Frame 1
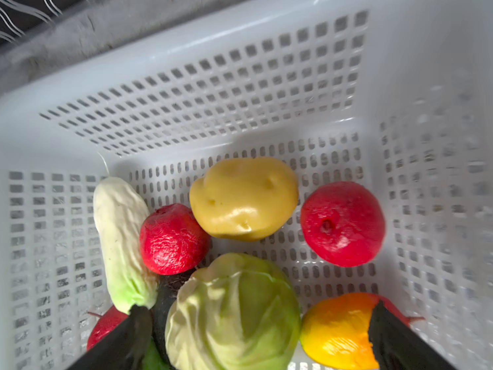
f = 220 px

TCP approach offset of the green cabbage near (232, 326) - 2.2 centimeters
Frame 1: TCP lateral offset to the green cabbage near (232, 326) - 1.5 centimeters left
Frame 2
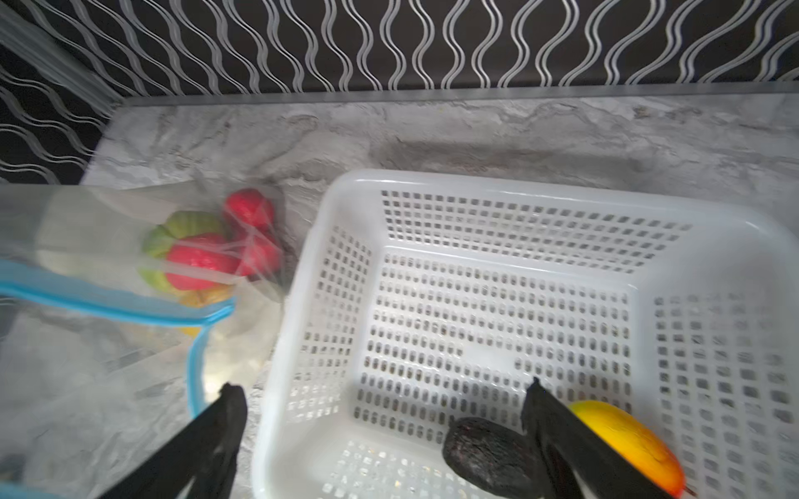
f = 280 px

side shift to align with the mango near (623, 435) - 18.8 centimeters right
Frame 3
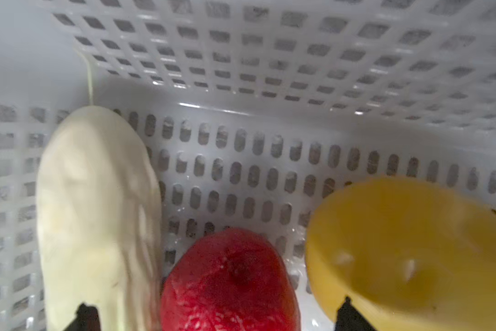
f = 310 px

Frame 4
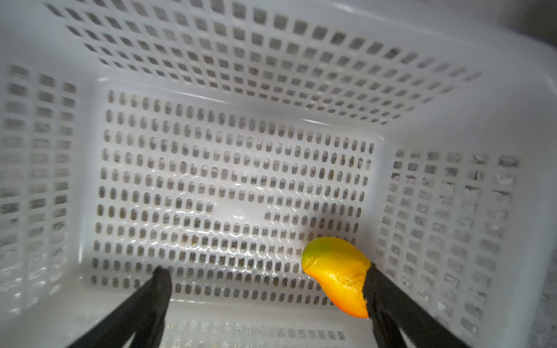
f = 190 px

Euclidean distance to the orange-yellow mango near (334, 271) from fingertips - 9.4 centimeters
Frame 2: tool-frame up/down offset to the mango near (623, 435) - 13.7 centimeters down
